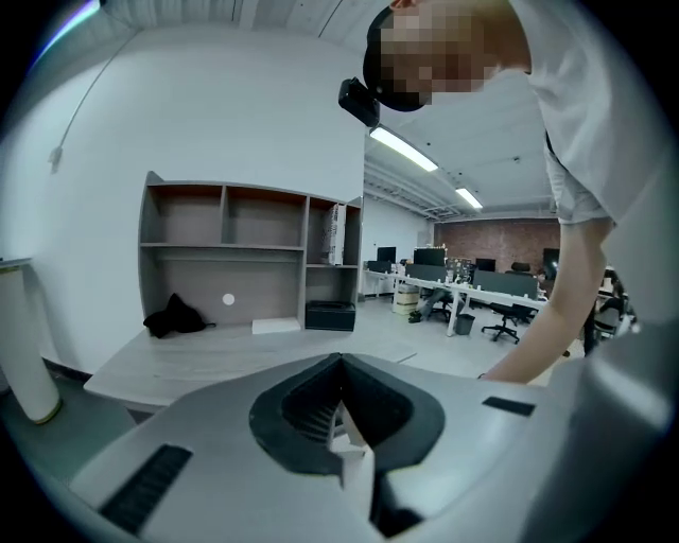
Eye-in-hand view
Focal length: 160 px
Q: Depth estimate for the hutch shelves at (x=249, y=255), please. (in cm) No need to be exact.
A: 62 cm.
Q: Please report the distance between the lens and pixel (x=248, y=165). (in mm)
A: 569 mm.
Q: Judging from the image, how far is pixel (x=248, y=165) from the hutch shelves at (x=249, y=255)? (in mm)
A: 397 mm.
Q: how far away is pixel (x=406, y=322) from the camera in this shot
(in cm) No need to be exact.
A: 285 cm.
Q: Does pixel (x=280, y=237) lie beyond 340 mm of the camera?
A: Yes.
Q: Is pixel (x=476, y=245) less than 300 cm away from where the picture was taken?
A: No.
